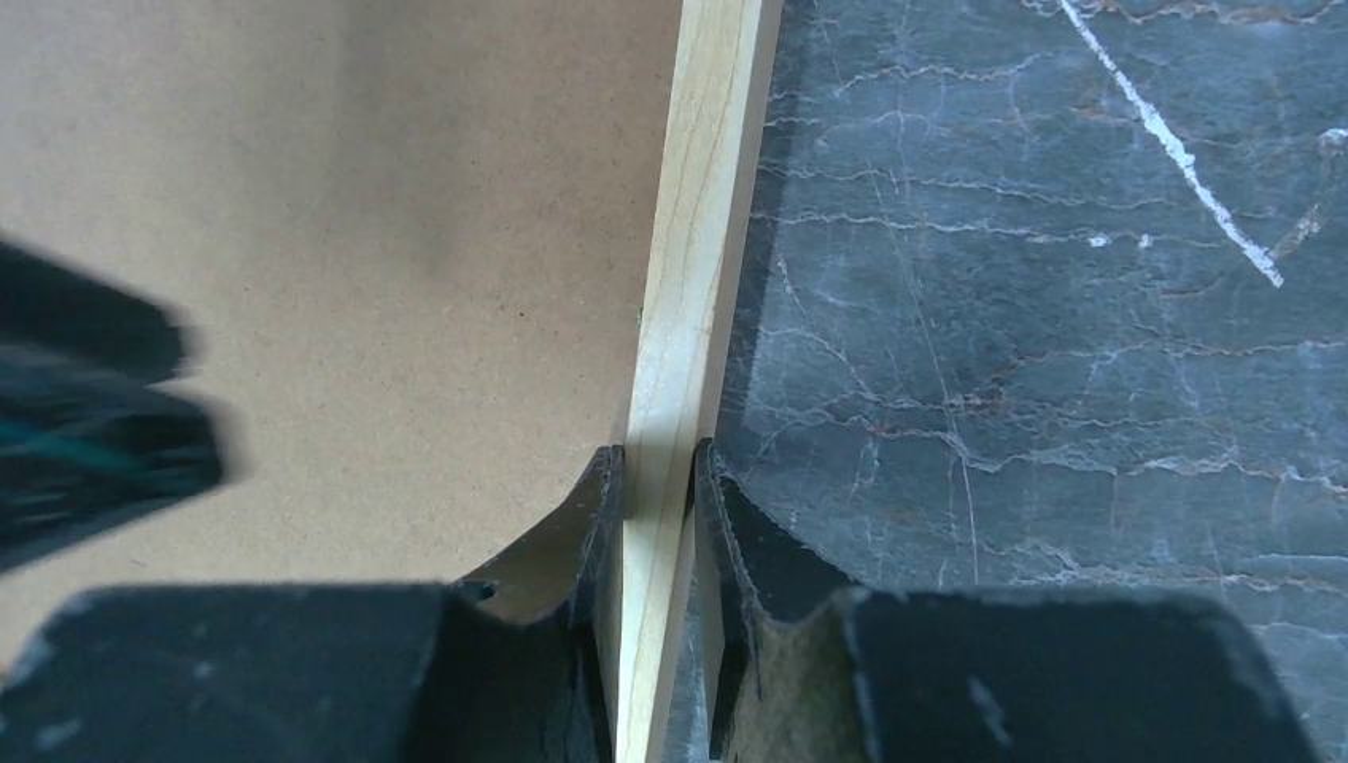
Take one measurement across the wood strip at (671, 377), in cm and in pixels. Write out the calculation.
True size ~ 1.8 cm
Opposite edges: (636, 372), (720, 384)
Size in the image = sqrt((720 - 636)**2 + (384 - 372)**2) = 85 px
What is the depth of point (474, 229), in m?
0.162
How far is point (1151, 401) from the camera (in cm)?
12.4
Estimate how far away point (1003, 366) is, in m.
0.131
